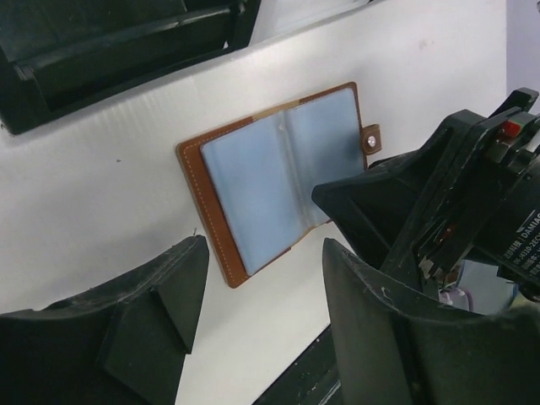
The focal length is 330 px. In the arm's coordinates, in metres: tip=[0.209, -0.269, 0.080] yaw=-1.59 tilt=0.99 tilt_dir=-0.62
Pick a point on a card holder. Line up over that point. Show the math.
Card holder: at (254, 170)
Spot straight below the gripper: (191, 220)
Gap right in the image ≈ 0.044 m
Gap up in the image ≈ 0.030 m
Image right, in the arm's axes = (cos(yaw), sin(yaw)) = (cos(-1.59), sin(-1.59)) = (-0.019, -1.000)
Image up, in the arm's axes = (-sin(yaw), cos(yaw)) = (1.000, -0.019)
Move = gap right × image right + gap up × image up = 0.044 × (-0.019, -1.000) + 0.030 × (1.000, -0.019) = (0.029, -0.045) m
Target = tip + move = (0.209, -0.269) + (0.029, -0.045) = (0.238, -0.314) m
Length of the move = √(0.029² + (-0.045)²) = 0.054 m
Lined up before the move (within 0.02 m)? 0.054 ≥ 0.02, so no
